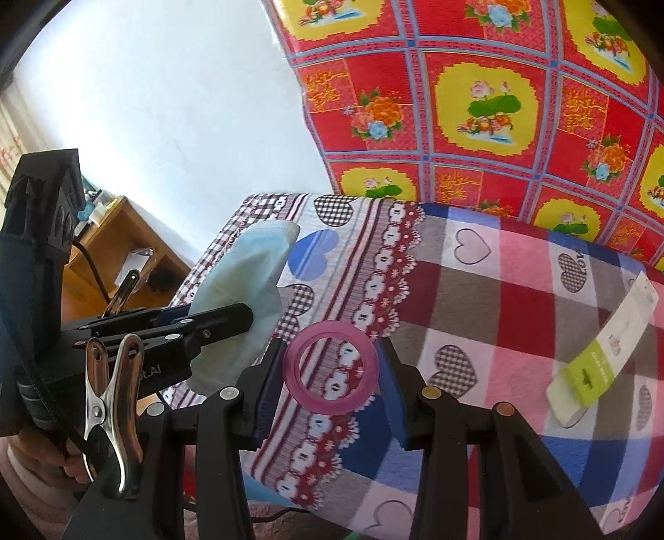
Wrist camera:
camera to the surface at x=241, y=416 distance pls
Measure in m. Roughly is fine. 0.07
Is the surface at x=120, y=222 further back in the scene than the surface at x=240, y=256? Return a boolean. True
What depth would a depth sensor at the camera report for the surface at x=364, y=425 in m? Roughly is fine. 0.21
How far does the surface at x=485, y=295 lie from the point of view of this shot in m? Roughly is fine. 0.24
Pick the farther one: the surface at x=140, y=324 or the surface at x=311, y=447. surface at x=311, y=447
